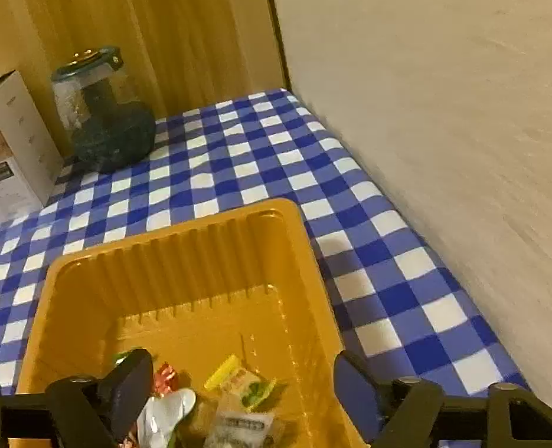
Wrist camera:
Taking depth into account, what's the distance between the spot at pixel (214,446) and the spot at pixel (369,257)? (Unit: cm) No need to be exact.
approx. 21 cm
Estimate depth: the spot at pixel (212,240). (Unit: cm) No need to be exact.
approx. 35 cm
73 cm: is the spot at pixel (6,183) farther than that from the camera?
no
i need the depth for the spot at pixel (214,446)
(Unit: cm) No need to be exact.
approx. 24 cm
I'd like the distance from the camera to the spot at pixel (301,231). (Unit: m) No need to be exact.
approx. 0.32 m
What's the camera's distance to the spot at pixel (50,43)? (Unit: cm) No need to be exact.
approx. 57 cm
